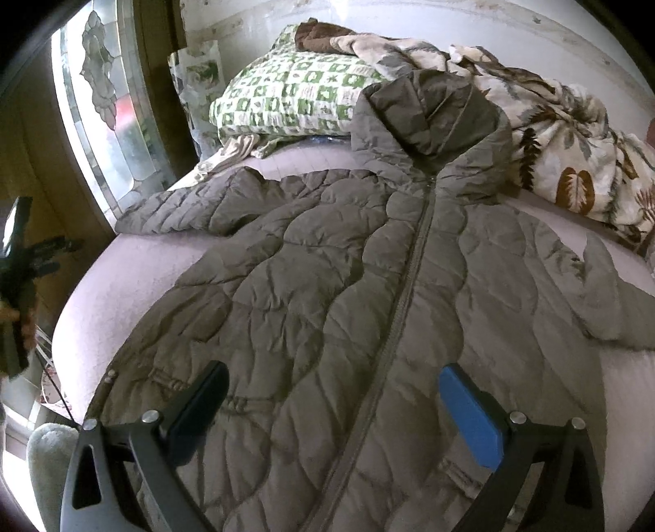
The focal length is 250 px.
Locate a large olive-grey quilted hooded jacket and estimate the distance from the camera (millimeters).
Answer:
(348,265), 262 millimeters

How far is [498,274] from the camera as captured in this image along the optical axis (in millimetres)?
251

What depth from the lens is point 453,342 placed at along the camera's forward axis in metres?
0.20

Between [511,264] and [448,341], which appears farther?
[511,264]

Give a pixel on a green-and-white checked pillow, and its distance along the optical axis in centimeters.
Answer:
[295,98], 43.2 centimeters

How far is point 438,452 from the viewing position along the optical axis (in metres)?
0.14

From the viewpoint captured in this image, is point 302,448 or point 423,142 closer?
point 302,448

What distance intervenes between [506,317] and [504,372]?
6.6 cm

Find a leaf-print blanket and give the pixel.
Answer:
(565, 134)

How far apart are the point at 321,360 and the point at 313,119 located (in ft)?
1.64

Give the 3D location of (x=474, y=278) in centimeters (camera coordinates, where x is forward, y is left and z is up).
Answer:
(25.0, -16.0, 0.9)

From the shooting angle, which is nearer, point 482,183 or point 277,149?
point 482,183

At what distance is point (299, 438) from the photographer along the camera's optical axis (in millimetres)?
150

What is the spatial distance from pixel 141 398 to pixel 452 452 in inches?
10.28

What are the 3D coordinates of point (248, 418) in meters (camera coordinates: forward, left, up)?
(0.161, 0.061, -0.097)

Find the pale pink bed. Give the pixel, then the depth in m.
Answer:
(135, 261), 0.346 m

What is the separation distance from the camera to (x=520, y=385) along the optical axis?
16.0cm

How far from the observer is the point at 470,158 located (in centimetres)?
32.3

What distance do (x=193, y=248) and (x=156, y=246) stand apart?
100 millimetres

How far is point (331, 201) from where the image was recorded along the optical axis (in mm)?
347

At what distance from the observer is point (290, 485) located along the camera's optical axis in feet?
0.42
